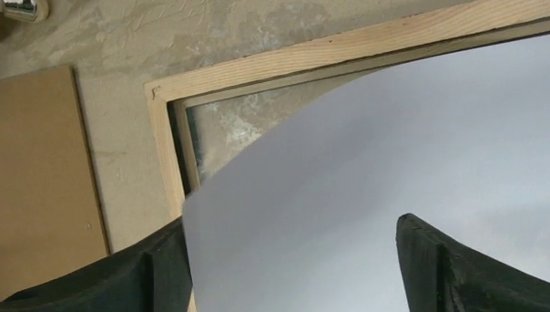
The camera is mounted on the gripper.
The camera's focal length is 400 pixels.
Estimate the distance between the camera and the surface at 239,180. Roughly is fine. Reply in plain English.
Depth: 0.26 metres.
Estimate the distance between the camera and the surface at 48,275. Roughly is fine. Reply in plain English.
Depth: 0.33 metres.
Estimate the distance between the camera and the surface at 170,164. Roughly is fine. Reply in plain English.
Depth: 0.26 metres.
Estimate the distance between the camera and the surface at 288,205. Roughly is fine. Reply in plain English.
Depth: 0.25 metres.
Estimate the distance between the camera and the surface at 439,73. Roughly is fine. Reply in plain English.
Depth: 0.21 metres.
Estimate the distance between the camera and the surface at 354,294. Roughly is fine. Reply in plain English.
Depth: 0.24 metres.
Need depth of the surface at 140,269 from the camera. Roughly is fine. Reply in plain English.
The surface at 140,269 sits about 0.10 metres away.
